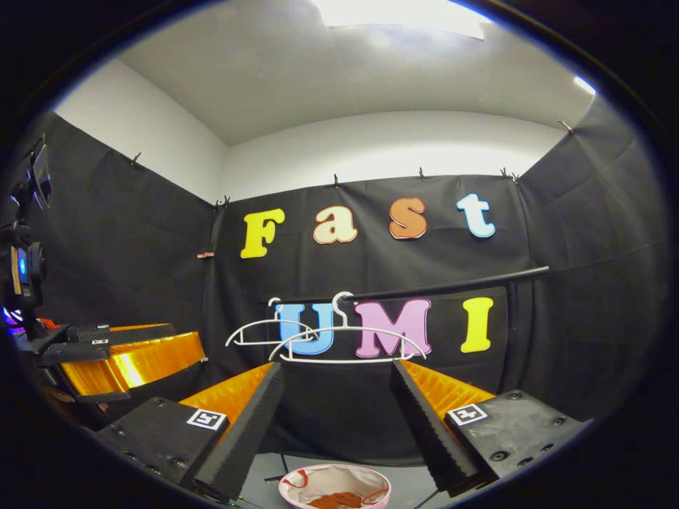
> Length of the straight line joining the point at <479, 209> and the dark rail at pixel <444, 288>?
1.005 metres
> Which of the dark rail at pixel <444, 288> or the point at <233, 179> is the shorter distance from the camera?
the dark rail at pixel <444, 288>
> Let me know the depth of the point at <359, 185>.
1.268 metres
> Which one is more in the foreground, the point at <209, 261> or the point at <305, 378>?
the point at <305, 378>
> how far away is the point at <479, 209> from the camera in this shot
1.070 metres
